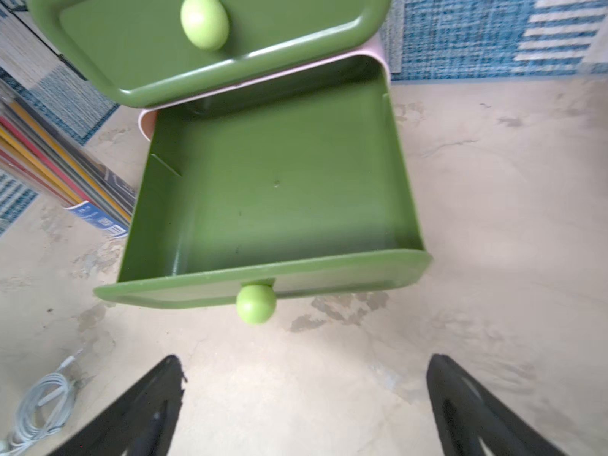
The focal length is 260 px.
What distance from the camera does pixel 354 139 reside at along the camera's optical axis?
0.21 meters

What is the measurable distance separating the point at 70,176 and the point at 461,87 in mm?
487

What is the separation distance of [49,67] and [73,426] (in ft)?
2.05

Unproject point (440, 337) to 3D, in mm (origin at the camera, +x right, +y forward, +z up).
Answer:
(111, 207, -83)

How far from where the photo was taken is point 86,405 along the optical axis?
0.854 ft

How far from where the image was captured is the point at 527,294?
0.20 metres

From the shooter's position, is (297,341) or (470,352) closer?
(470,352)

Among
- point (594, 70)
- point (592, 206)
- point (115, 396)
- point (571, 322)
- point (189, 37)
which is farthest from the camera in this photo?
point (594, 70)

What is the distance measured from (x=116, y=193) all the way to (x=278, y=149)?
248 mm

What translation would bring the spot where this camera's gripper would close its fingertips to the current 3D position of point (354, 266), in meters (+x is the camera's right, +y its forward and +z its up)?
(0.022, 0.026, 0.033)

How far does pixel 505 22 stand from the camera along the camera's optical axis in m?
0.31

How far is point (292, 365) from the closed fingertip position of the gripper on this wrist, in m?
0.15

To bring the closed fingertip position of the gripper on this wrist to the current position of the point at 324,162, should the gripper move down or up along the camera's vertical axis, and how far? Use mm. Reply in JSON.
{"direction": "up", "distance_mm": 100}

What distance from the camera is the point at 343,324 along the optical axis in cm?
23.2

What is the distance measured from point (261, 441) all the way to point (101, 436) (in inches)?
7.23

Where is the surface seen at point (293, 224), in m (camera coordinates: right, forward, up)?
(-0.008, 0.203, 0.003)

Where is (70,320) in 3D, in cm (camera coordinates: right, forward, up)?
(-28.8, 32.1, -10.6)

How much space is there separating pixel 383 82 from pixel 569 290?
0.21 metres

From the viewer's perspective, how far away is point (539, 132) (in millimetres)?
272

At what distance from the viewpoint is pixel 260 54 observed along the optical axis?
0.16 metres

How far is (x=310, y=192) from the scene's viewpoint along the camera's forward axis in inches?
8.11

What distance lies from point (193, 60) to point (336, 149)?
11.5 centimetres

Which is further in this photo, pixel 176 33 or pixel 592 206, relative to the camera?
pixel 592 206

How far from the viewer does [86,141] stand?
1.801 feet

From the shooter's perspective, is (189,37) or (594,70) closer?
(189,37)

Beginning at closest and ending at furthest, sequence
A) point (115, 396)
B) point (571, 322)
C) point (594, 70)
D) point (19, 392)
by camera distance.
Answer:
point (571, 322) < point (115, 396) < point (19, 392) < point (594, 70)

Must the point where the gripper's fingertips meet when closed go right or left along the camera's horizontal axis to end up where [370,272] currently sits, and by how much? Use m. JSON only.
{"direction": "right", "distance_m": 0.033}
